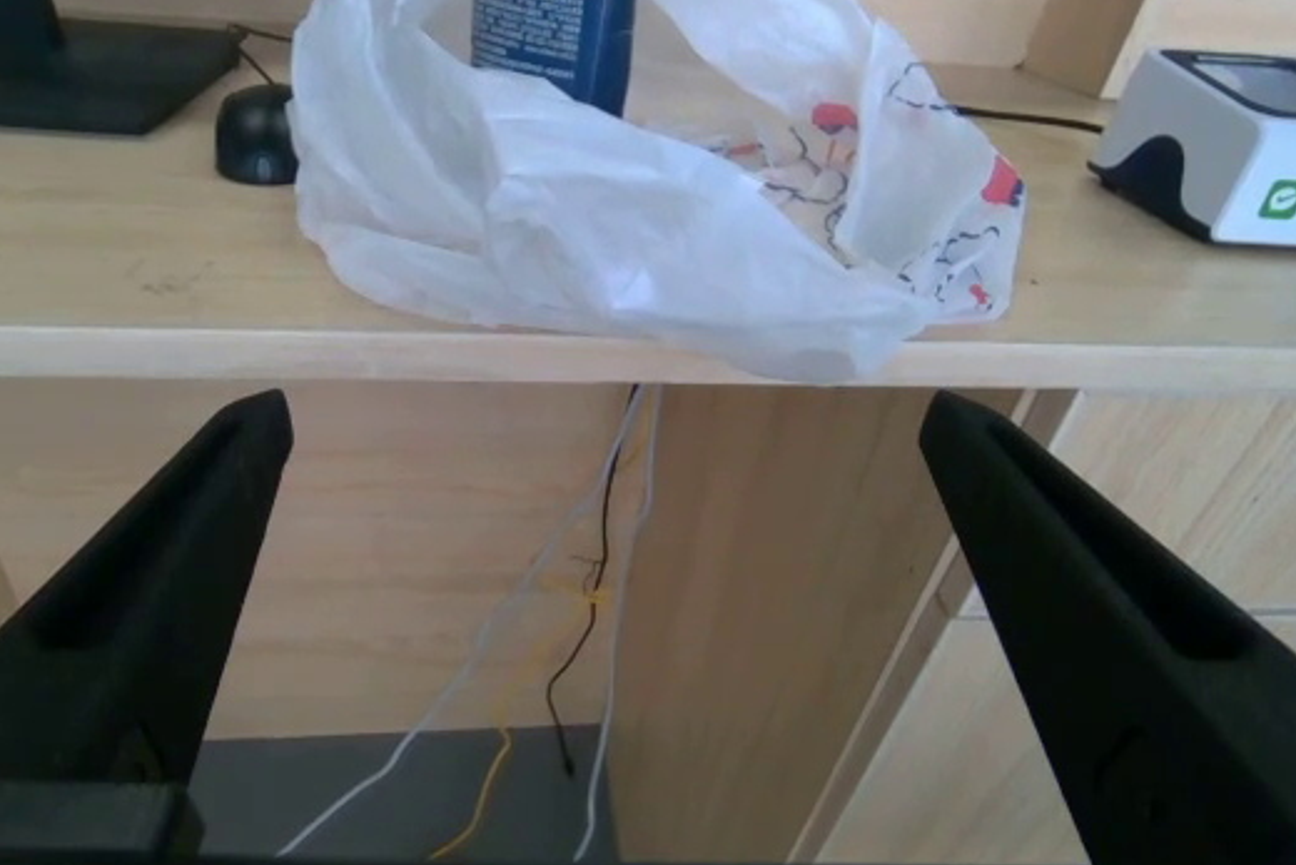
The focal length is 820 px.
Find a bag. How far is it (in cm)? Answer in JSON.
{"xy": [778, 223], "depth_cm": 18.9}
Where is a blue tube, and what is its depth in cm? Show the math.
Pixel: (557, 31)
Endpoints: (474, 45), (631, 51)
Apparent span = sqrt((631 - 474)**2 + (51 - 45)**2) = 157 px
Actual span ~ 5.8 cm
Depth = focal length * actual span / apparent span = 820 * 5.8 / 157 = 30.3 cm
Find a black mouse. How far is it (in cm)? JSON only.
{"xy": [257, 160], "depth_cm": 37.4}
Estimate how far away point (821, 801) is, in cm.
52.1
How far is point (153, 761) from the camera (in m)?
0.084
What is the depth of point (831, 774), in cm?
50.5
